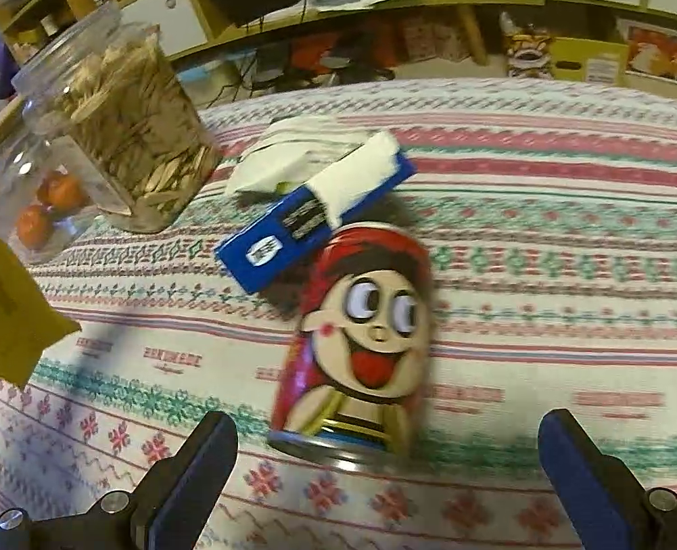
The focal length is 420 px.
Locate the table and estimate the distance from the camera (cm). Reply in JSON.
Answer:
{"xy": [623, 247], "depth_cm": 17.1}

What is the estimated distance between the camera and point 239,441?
17.0 centimetres

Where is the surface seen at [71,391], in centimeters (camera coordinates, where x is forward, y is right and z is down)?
(21.0, -16.6, 6.6)

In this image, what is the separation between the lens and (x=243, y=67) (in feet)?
3.194

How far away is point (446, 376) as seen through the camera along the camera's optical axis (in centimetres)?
16.3

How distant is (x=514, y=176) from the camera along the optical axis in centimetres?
21.4

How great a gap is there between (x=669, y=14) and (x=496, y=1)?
15.84 inches

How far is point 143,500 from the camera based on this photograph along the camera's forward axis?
7.1 centimetres

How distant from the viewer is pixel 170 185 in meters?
0.260

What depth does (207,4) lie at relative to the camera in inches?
33.34

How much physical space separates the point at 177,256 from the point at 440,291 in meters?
0.156

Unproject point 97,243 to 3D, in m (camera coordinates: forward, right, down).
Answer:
(0.285, -0.189, -0.027)

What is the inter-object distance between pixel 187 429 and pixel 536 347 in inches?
6.34

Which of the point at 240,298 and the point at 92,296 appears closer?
the point at 240,298

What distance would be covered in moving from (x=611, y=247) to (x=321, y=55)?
877mm

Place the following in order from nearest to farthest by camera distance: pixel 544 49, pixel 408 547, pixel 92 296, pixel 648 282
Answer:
pixel 408 547 < pixel 648 282 < pixel 92 296 < pixel 544 49

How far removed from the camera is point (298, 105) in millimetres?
304

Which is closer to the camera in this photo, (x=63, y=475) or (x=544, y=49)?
(x=63, y=475)
